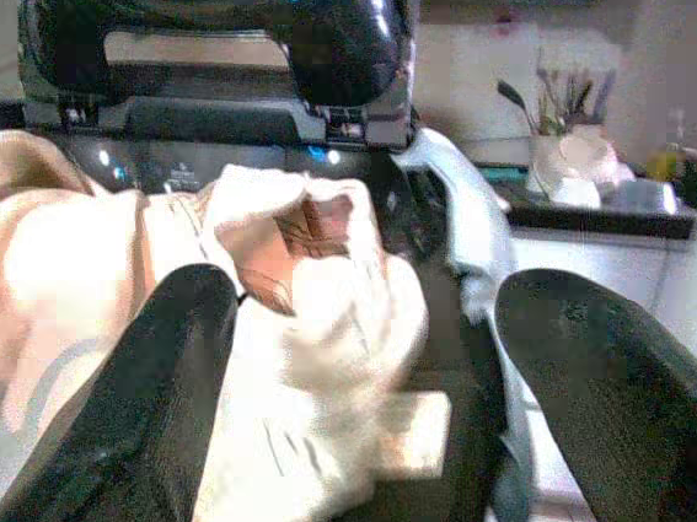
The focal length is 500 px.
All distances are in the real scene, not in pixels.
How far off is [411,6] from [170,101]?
0.31 meters

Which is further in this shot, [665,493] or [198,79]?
[198,79]

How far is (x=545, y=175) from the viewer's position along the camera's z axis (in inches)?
38.79

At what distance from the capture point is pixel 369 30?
0.53 meters

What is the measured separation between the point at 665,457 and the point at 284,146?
0.56 meters

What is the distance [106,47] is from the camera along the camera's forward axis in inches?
22.57

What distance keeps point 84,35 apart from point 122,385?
628 mm

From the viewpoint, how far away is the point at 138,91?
0.60m

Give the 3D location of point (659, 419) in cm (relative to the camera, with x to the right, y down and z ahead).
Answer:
(4.0, 2.0, 6.5)

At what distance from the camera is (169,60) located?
1.893 feet

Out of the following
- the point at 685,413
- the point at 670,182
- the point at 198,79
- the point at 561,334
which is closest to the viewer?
the point at 685,413

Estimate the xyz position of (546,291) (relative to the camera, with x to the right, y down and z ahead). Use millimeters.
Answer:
(35, 5, 91)

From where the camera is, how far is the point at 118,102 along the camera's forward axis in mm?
602

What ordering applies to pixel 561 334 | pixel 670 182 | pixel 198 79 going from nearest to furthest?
1. pixel 561 334
2. pixel 198 79
3. pixel 670 182

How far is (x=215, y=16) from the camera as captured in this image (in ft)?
1.71

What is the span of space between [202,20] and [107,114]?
18.4cm

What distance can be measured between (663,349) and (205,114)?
1.959 ft

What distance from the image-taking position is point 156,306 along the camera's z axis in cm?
8.0

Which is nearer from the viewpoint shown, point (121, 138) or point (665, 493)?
point (665, 493)

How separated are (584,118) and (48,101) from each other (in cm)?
122.7

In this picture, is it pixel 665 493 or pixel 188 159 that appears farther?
pixel 188 159

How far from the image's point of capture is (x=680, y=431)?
0.203 feet

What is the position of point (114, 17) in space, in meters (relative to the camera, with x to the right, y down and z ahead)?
(-0.256, -0.267, 0.531)
